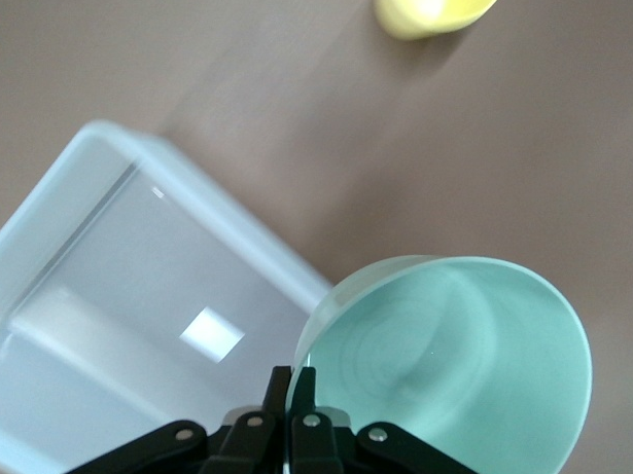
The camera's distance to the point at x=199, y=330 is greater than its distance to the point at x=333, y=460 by 0.286 m.
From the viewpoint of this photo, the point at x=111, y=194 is 0.336 m away.
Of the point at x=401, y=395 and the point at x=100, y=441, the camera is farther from the point at x=100, y=441.
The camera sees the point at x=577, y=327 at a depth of 0.148 m.
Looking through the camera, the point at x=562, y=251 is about 0.380 m away.
